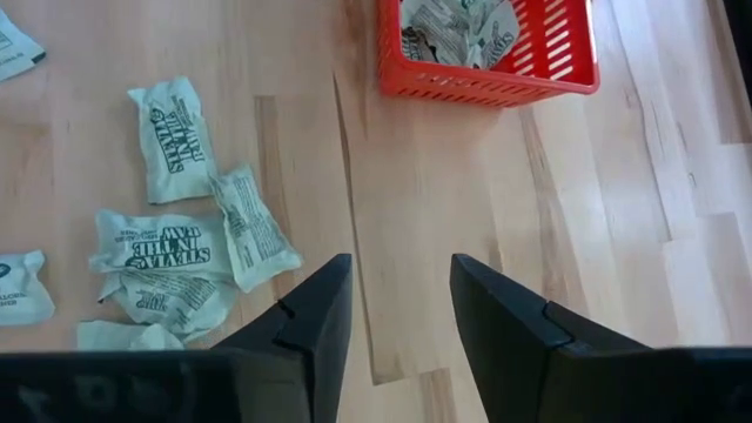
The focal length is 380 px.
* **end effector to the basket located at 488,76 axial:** 9.2 cm
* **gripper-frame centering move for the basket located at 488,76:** right 4.3 cm, up 5.1 cm
